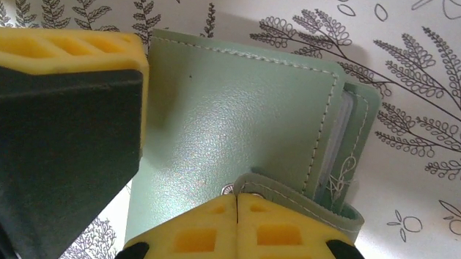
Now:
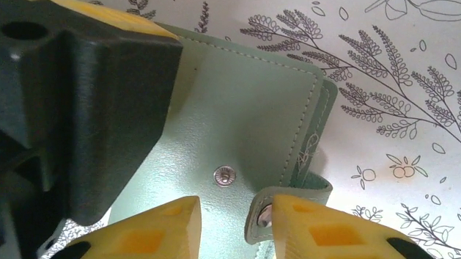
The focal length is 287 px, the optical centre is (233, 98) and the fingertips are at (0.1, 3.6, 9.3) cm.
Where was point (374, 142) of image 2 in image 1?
[422, 183]
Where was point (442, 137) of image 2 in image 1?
out of view
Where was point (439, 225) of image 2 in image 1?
out of view
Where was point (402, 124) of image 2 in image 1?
out of view
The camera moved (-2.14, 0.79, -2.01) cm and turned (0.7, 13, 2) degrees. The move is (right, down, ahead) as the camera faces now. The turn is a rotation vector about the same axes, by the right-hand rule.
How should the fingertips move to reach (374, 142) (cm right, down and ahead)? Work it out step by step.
In image 1: (422, 183)
Lens distortion: small
With the camera's turn undone = (422, 183) rotated by (-0.7, -13, -2) degrees = (342, 172)
Parallax in x = 342 - 374 = -32 px
Pixels from centre = 342 - 233 = 109 px
Depth = (focal length * move right - pixels from centre * move ahead) / parallax = (287 * (-2.14) - 109 * (-2.01)) / (-32) = (-614.18 - (-219.09)) / (-32) = -395.09 / (-32) = 12.3 cm
Right of the camera = (x - centre x) * depth / focal length = (374 - 233) * 12.3 / 287 = 6.0 cm
Down from the camera = (y - centre y) * depth / focal length = (142 - 98) * 12.3 / 287 = 1.9 cm
Offset = (right, down, depth) - fingertips = (6.0, 1.9, 12.3) - (0.1, 3.6, 9.3) = (5.9, -1.7, 3.0) cm
If I closed now, would that point be between the fingertips? no
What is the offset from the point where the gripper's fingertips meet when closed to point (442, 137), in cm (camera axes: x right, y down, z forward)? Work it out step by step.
In image 1: out of view, so can't triangulate
Depth: about 12.1 cm
Right of the camera: about 9.0 cm
Down from the camera: about 1.7 cm
Offset = (right, down, depth) - fingertips = (9.0, 1.7, 12.1) - (0.1, 3.6, 9.3) = (8.9, -1.9, 2.8) cm
If I closed now, would that point be between the fingertips? no
